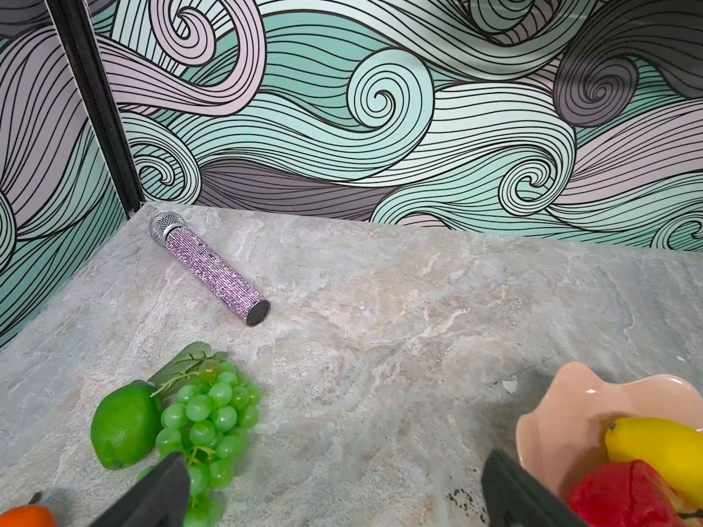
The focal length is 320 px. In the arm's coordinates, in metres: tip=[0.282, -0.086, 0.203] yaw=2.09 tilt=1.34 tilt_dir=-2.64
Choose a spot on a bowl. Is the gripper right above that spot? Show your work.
Bowl: pixel (562, 431)
Going straight down, the gripper lands: below the picture
Offset right in the picture: about 0.218 m
Offset up in the picture: about 0.095 m
Picture right, in the arm's axes = (cos(yaw), sin(yaw)) = (cos(2.09), sin(2.09)) = (-0.496, 0.868)
Picture up, in the arm's axes = (-sin(yaw), cos(yaw)) = (-0.868, -0.496)
Move = offset right * picture right + offset up * picture up = 0.218 * (-0.496, 0.868) + 0.095 * (-0.868, -0.496) = (-0.191, 0.142) m
New position = tip + move = (0.282, -0.086) + (-0.191, 0.142) = (0.091, 0.056) m
Distance to move = sqrt((-0.191)^2 + 0.142^2) = 0.238 m
Lined up (within 0.02 m)? 0.238 >= 0.02, so no
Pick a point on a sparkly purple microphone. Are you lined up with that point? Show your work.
Sparkly purple microphone: pixel (169, 231)
Going straight down, the gripper lands: below the picture
Offset right in the picture: about -0.215 m
Offset up in the picture: about 0.349 m
Picture right, in the arm's axes = (cos(yaw), sin(yaw)) = (cos(2.09), sin(2.09)) = (-0.496, 0.868)
Picture up, in the arm's axes = (-sin(yaw), cos(yaw)) = (-0.868, -0.496)
Move = offset right * picture right + offset up * picture up = -0.215 * (-0.496, 0.868) + 0.349 * (-0.868, -0.496) = (-0.196, -0.360) m
New position = tip + move = (0.282, -0.086) + (-0.196, -0.360) = (0.086, -0.446) m
Distance to move = sqrt((-0.196)^2 + (-0.360)^2) = 0.410 m
Lined up (within 0.02 m)? 0.410 >= 0.02, so no
